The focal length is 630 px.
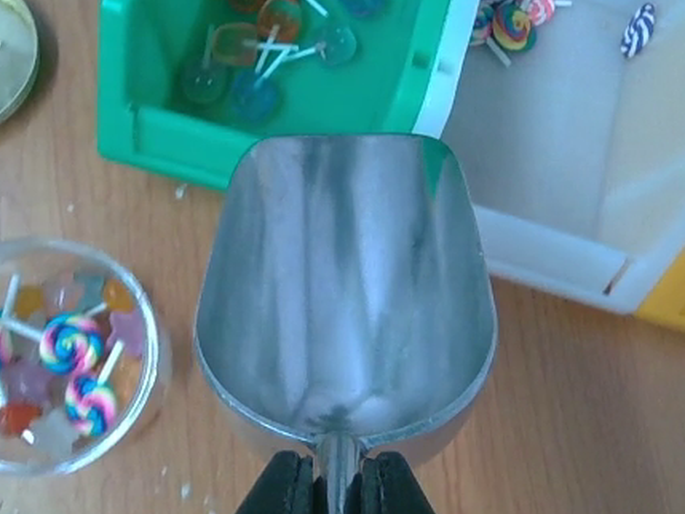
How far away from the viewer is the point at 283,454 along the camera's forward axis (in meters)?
0.086

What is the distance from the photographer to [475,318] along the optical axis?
122 millimetres

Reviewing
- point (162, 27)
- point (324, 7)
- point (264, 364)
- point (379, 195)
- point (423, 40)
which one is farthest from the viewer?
point (324, 7)

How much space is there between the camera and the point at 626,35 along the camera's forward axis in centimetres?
32.9

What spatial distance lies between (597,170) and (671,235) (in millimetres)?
77

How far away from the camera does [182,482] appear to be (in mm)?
265

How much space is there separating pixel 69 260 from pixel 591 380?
0.246 meters

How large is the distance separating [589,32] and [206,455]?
0.948 feet

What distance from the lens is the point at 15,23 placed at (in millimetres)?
294

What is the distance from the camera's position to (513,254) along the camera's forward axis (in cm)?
26.6

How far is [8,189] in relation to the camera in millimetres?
281

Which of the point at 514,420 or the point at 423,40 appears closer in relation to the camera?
the point at 423,40

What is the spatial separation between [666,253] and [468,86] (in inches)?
4.97

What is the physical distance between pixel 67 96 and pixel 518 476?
274 mm

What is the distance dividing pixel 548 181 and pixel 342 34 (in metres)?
0.126

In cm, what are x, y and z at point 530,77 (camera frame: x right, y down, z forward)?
(9.8, -9.3, 32.5)

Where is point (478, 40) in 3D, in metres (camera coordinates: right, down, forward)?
(0.069, -0.110, 0.319)

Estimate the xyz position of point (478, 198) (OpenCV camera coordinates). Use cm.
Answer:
(6.6, -2.8, 30.8)

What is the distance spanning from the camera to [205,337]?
0.118m

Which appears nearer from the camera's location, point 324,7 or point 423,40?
point 423,40

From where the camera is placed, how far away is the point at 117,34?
0.742 ft

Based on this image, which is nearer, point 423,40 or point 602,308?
point 423,40

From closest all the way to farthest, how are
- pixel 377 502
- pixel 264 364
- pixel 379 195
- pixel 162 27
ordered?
pixel 377 502, pixel 264 364, pixel 379 195, pixel 162 27
